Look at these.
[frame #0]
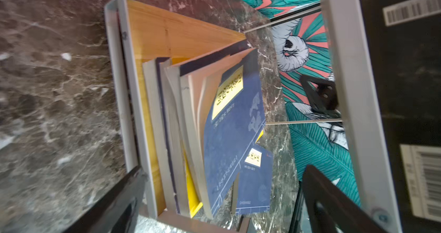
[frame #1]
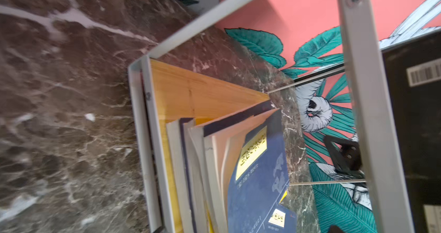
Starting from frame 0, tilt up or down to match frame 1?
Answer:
up
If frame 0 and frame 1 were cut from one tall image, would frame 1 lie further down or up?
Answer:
up
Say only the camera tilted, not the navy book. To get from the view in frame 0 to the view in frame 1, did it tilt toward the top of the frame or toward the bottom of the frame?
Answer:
toward the top of the frame
